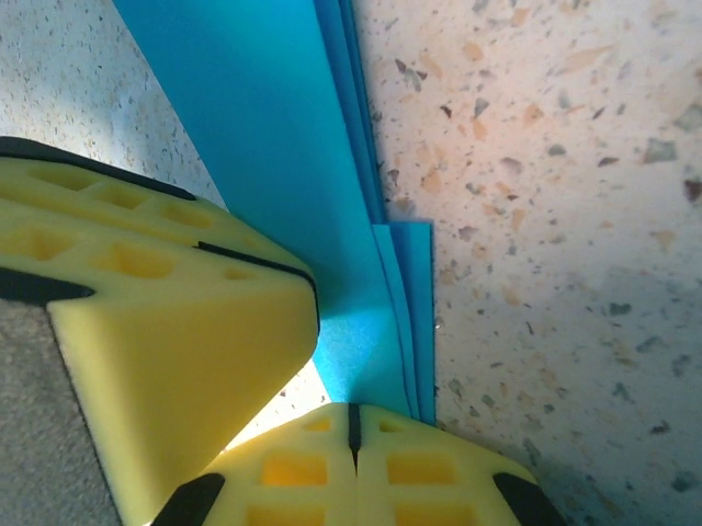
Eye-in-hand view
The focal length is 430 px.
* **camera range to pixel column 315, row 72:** 7 cm
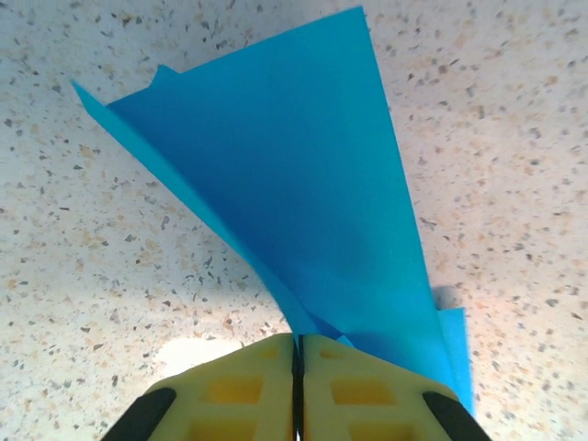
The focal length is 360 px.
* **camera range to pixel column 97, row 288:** 13 cm
